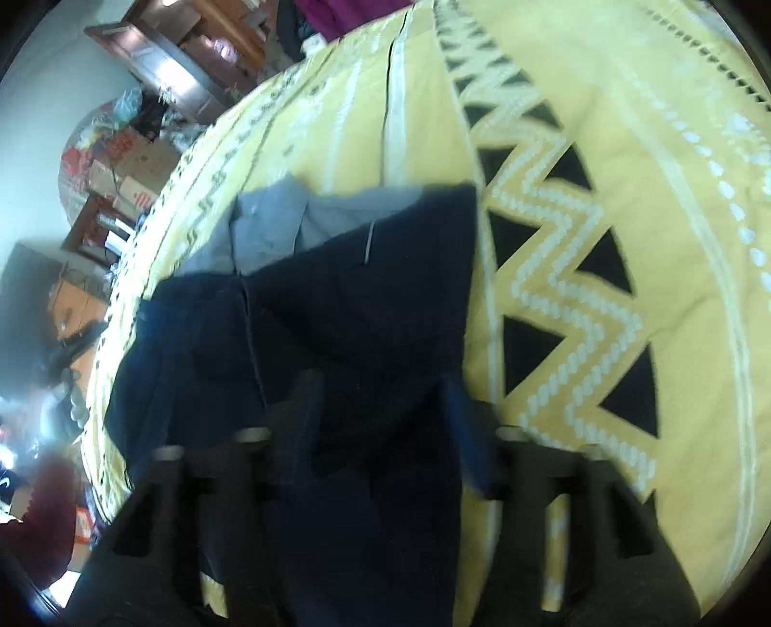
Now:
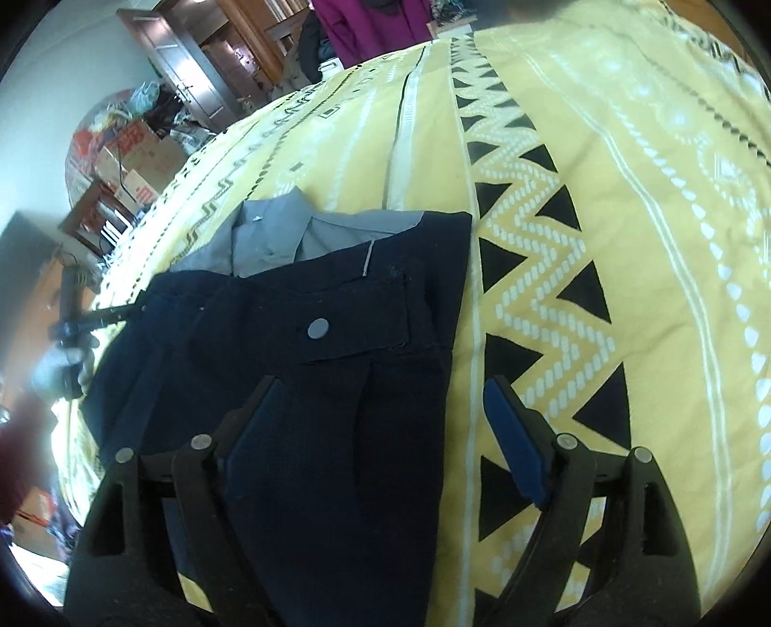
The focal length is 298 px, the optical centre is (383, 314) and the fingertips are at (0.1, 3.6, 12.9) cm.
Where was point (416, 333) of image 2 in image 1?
[426, 320]
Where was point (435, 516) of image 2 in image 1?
[458, 513]
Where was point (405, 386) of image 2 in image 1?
[419, 378]
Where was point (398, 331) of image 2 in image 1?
[408, 318]
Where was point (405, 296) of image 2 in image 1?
[412, 279]
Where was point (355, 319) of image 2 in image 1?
[362, 308]
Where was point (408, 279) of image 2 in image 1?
[413, 260]
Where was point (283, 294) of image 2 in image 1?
[286, 288]
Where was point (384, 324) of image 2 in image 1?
[392, 311]
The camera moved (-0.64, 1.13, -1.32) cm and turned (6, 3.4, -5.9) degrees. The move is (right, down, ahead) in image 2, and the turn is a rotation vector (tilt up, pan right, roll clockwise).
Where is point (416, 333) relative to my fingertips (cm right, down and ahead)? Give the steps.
Same point in image 1: (426, 320)
Lens distortion: small
Without the rotation = (426, 320) rotated by (-6, -3.4, 5.9) degrees = (406, 355)
Disparity in y = 355 − 333 = 22 px
Pixels from centre = 355 − 314 = 41 px
Depth = (focal length × move down − pixels from centre × move ahead) ÷ disparity = (298 × 1.13 − 41 × (-1.32)) ÷ 22 = (336.74 − (-54.12)) ÷ 22 = 390.86 ÷ 22 = 17.8 cm
Right of the camera = (x − centre x) × depth ÷ focal length = (416 − 383) × 17.8 ÷ 298 = 2.0 cm
Down from the camera = (y − centre y) × depth ÷ focal length = (333 − 314) × 17.8 ÷ 298 = 1.1 cm
From the fingertips = (right, down, depth) − fingertips = (2.0, 1.1, 17.8) − (0.1, 3.6, 12.9) = (1.9, -2.5, 4.9) cm
If I closed now, would that point be between the fingertips? no
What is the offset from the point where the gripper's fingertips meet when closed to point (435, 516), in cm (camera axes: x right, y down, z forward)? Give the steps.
Same point in image 1: (458, 513)
Lens distortion: too large to triangulate
Depth by eye ≈ 11.7 cm
Right of the camera ≈ 2.5 cm
Down from the camera ≈ 9.6 cm
From the fingertips = (right, down, depth) − fingertips = (2.5, 9.6, 11.7) − (0.1, 3.6, 12.9) = (2.4, 6.0, -1.2) cm
If I closed now, would that point be between the fingertips? no
